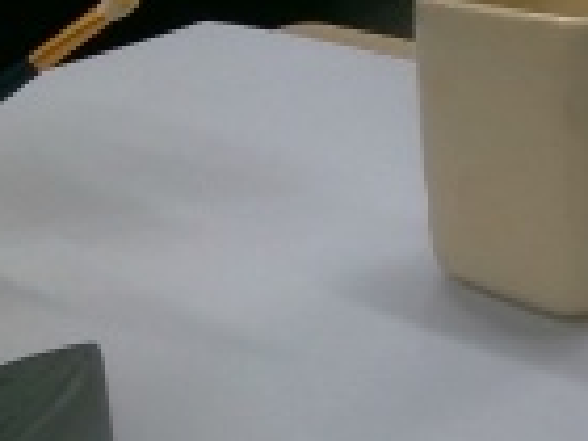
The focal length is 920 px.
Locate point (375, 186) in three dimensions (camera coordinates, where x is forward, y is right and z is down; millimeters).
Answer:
(449, 41, -16)

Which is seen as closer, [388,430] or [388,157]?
[388,430]

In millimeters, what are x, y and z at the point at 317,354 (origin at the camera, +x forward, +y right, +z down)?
(324, 9, 48)

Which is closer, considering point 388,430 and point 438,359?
point 388,430

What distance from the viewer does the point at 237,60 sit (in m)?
0.66

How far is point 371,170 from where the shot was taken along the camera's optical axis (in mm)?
467

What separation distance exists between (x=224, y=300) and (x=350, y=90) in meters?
0.25

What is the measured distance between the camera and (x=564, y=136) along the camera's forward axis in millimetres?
281

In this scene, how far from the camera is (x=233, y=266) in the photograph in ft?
1.29

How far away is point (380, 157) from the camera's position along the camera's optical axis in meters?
0.48

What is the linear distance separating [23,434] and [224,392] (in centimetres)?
24.3

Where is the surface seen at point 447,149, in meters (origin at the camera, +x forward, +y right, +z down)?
(0.322, 0.055, -0.025)

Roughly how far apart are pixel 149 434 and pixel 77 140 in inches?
11.24

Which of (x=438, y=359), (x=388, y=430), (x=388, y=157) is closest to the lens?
(x=388, y=430)

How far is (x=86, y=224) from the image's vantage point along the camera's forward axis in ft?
1.47

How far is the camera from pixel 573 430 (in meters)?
0.27

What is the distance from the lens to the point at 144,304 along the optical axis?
374 millimetres

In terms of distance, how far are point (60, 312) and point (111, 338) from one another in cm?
3.2

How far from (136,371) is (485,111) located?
0.15 m

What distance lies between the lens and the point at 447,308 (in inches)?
13.41

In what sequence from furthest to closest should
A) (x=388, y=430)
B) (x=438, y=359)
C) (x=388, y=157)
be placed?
(x=388, y=157), (x=438, y=359), (x=388, y=430)

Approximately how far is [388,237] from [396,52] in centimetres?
35.0
